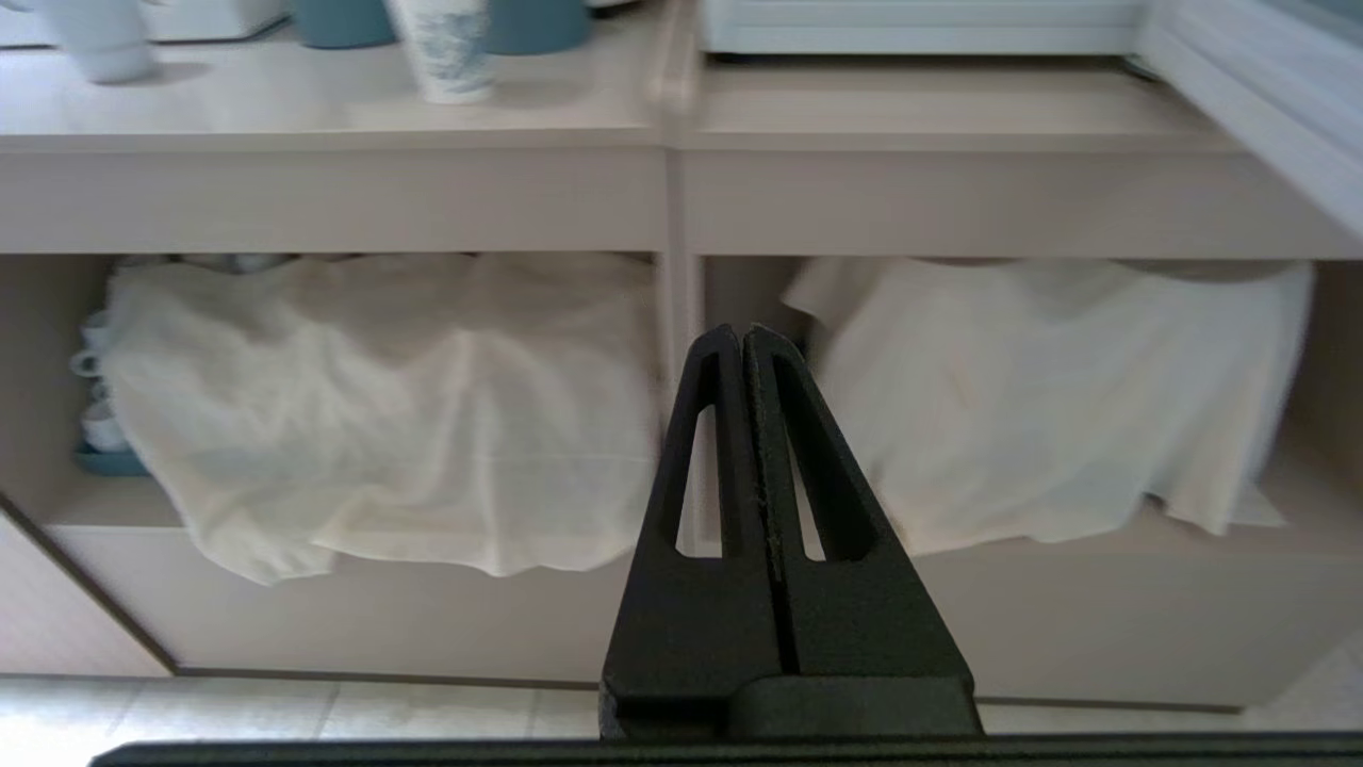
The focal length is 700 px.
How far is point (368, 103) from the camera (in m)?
0.554
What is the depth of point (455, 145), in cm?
51.0
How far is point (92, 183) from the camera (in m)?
0.546
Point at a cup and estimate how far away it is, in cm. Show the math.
Location: (447, 41)
Edges: (406, 53), (486, 47)
Size in pixels = √((486 - 406)² + (53 - 47)²) = 80 px
Physical size ≈ 5.9 cm
Depth = focal length · physical size / size in pixels = 700 · 5.9 / 80 = 51.6 cm
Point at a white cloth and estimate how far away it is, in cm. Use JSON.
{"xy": [386, 406], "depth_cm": 80.7}
